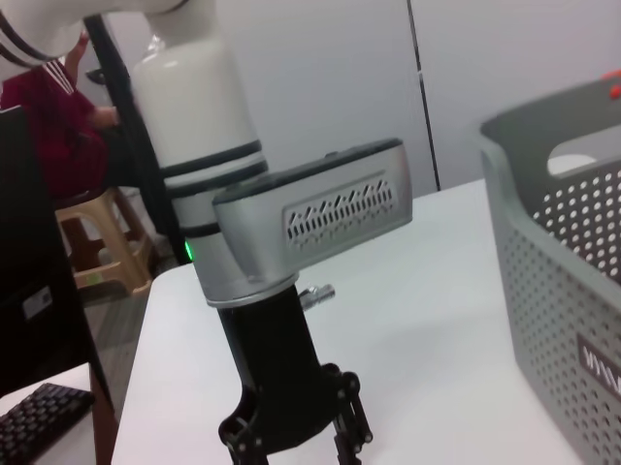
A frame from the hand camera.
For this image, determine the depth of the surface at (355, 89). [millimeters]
884 millimeters.
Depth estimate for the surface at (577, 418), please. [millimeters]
342 millimeters.
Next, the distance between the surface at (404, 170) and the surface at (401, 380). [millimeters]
200 millimeters.
